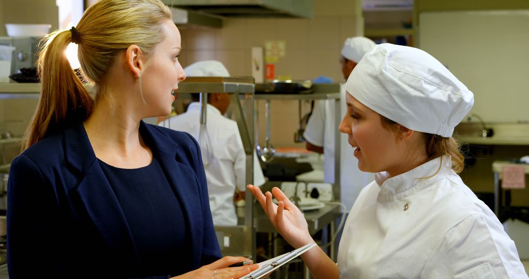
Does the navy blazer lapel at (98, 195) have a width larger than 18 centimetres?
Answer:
No.
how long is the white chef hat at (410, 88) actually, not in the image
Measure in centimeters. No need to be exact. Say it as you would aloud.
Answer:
Thirty-one centimetres.
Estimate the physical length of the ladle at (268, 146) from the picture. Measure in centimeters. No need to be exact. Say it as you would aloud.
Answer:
Thirty centimetres.
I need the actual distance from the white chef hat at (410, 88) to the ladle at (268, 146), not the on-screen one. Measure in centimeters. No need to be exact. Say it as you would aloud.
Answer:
Two hundred seven centimetres.
